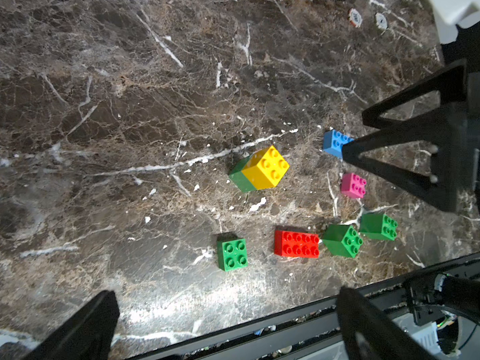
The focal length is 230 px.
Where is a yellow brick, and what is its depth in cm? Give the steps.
Location: (264, 171)
Edge pixels: (250, 182), (281, 155)
Apparent size = √((281 − 250)² + (182 − 155)²) = 41 px
True size ≈ 4.6 cm
Distance from the camera = focal length × true size / apparent size = 230 × 4.6 / 41 = 25.8 cm
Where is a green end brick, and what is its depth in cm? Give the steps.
Location: (232, 252)
Edge pixels: (217, 256), (246, 253)
Apparent size = √((246 − 217)² + (256 − 253)²) = 29 px
True size ≈ 3.6 cm
Distance from the camera = focal length × true size / apparent size = 230 × 3.6 / 29 = 28.6 cm
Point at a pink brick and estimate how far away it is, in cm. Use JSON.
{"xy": [352, 187], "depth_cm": 37.8}
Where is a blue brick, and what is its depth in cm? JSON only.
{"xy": [336, 138], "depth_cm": 38.7}
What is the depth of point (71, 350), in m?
0.068
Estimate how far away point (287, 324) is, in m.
0.316
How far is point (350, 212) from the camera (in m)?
0.392
